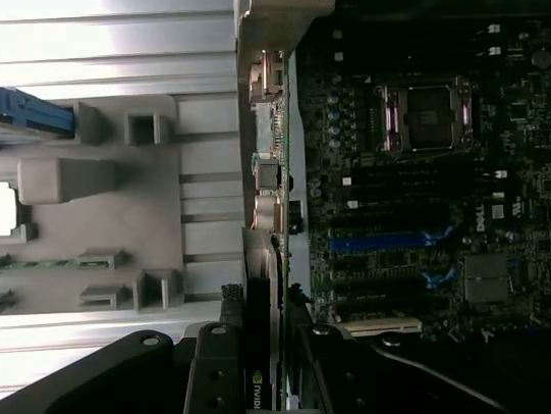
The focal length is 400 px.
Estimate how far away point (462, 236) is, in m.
0.390
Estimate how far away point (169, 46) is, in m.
0.396
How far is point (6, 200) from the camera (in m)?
0.373
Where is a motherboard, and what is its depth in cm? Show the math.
Pixel: (436, 121)
Edges: (433, 21), (433, 340)
Apparent size = 340 - 21 = 319 px
True size ≈ 30.7 cm
Depth = focal length · true size / apparent size = 400 · 30.7 / 319 = 38.5 cm
